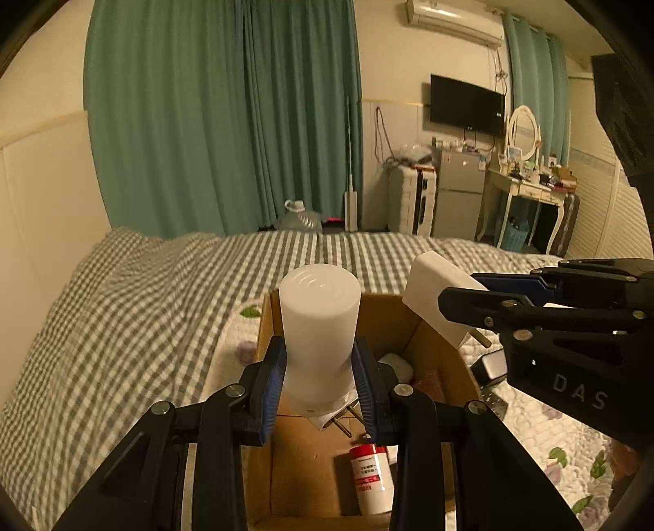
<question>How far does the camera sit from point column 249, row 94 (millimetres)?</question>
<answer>1585 millimetres</answer>
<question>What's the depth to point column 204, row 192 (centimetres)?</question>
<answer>122 centimetres</answer>
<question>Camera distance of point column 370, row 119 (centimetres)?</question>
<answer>167 centimetres</answer>
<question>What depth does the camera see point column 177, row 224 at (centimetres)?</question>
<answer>107 centimetres</answer>
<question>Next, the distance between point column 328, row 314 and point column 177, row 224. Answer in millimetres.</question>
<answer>1228 millimetres</answer>
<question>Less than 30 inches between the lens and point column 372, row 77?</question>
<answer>no</answer>
